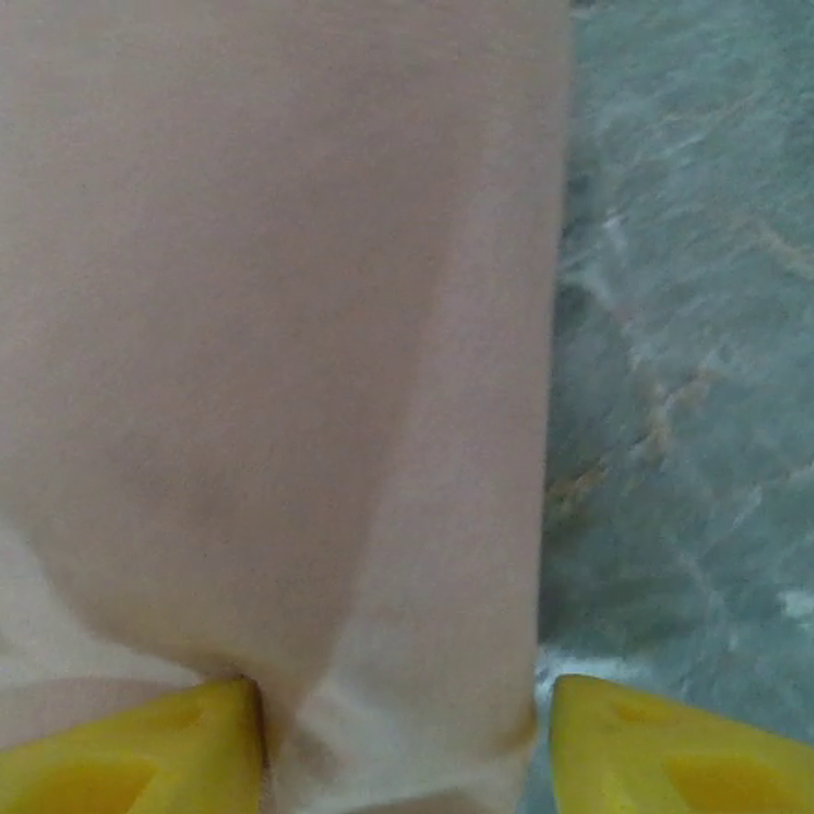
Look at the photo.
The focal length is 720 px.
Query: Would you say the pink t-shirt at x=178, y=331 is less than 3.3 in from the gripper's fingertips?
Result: Yep.
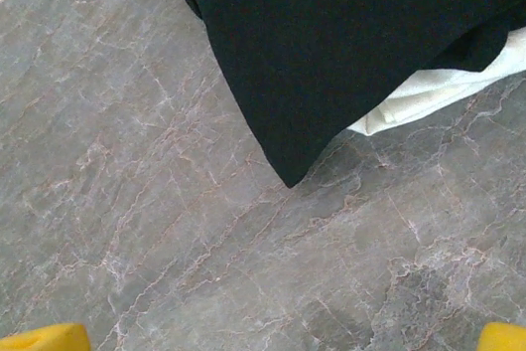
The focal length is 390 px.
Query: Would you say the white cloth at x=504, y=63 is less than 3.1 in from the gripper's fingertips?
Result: Nope.
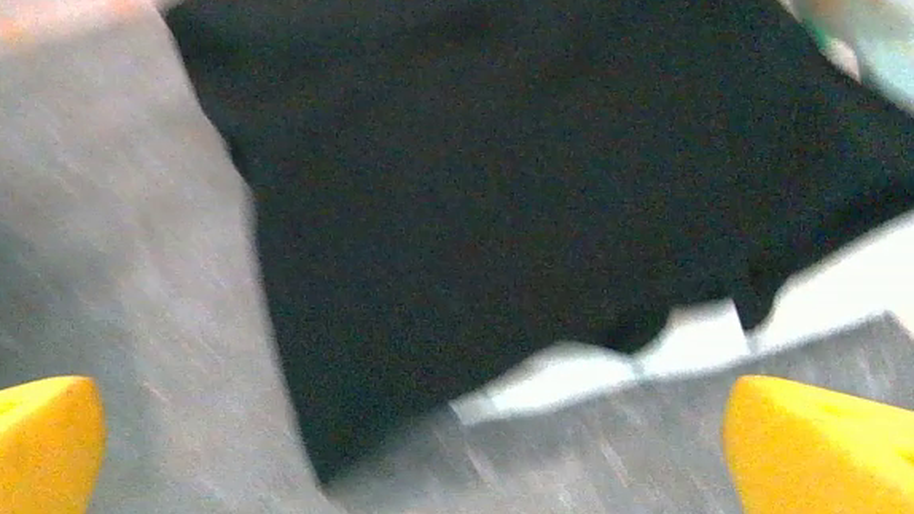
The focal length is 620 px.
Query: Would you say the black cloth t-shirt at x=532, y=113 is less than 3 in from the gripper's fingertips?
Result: Nope.
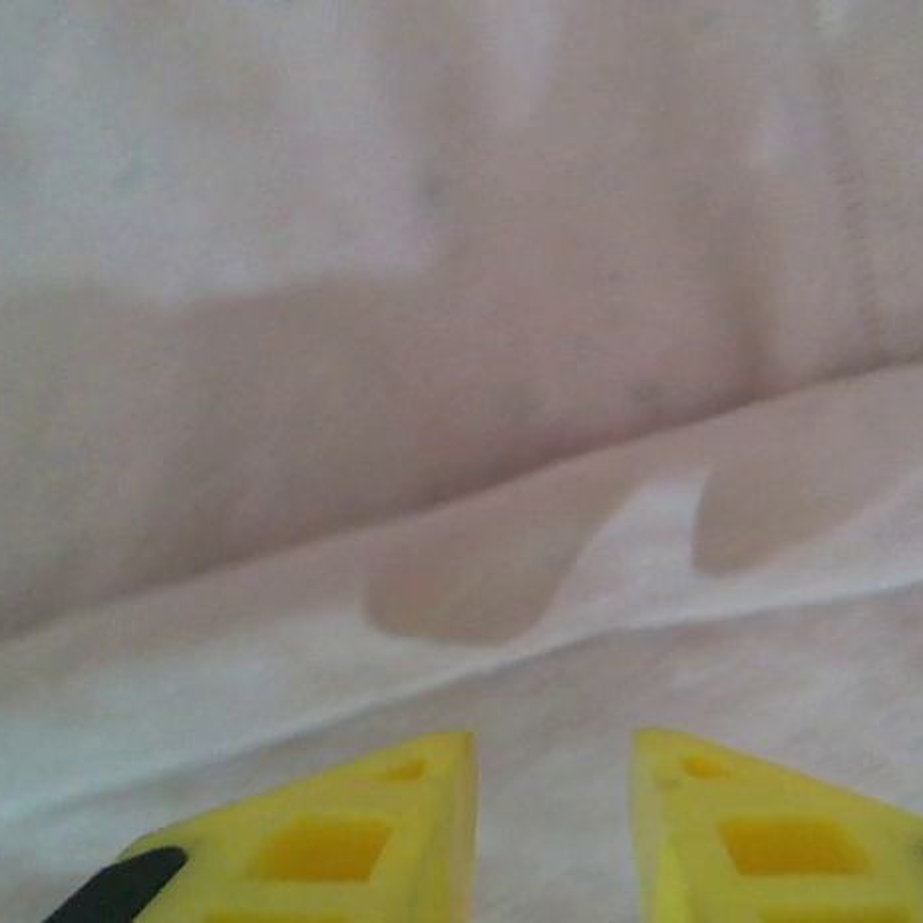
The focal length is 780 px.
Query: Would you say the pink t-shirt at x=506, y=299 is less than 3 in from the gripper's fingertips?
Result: Yep.
